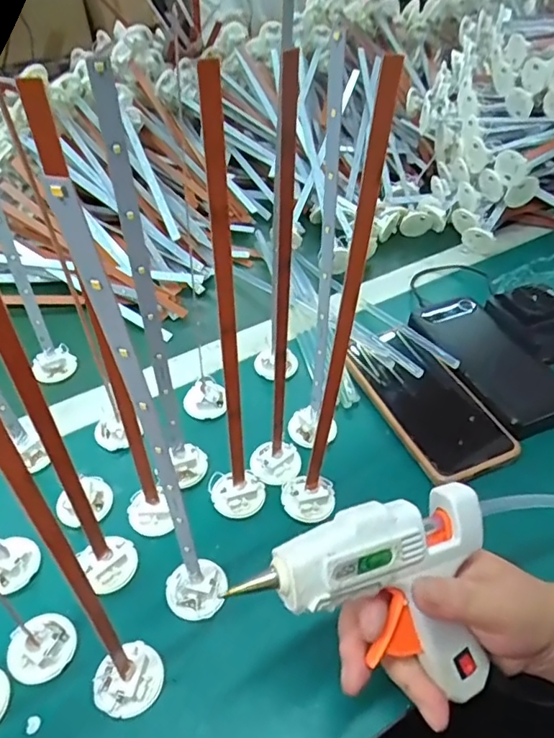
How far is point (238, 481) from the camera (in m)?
0.291
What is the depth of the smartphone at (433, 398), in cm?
47.2
